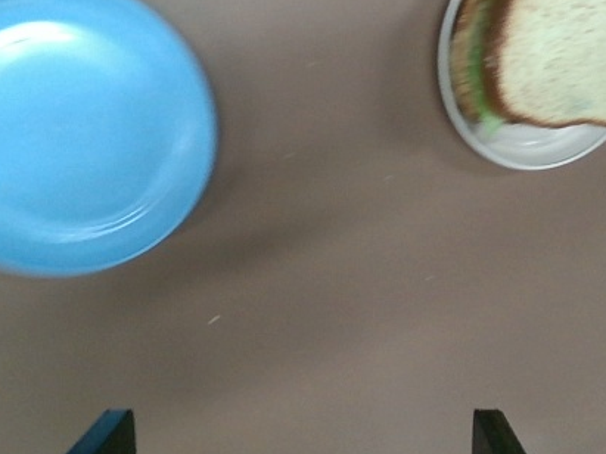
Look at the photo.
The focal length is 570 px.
The blue plate at (40,128) appears at a camera distance of 15.0 in.
In the wrist camera view, aligning the jaws with the blue plate at (40,128) takes a move of 7.6 in left and 3.7 in up.
The camera is separated from the outer bread slice at (471,30) by 17.0 in.
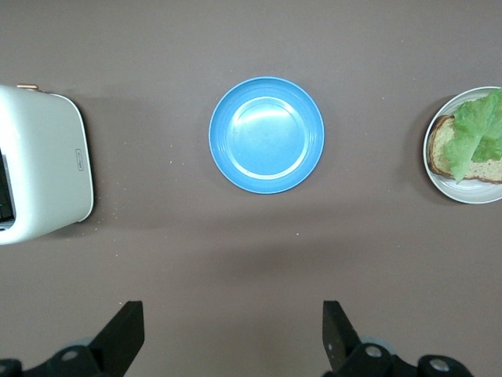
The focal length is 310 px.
The blue plate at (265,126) appears at a camera distance of 21.2 in.
In the wrist camera view, aligning the jaws with the white toaster takes a move of 11.5 in left and 2.2 in up.
The camera is separated from the white toaster by 17.3 in.
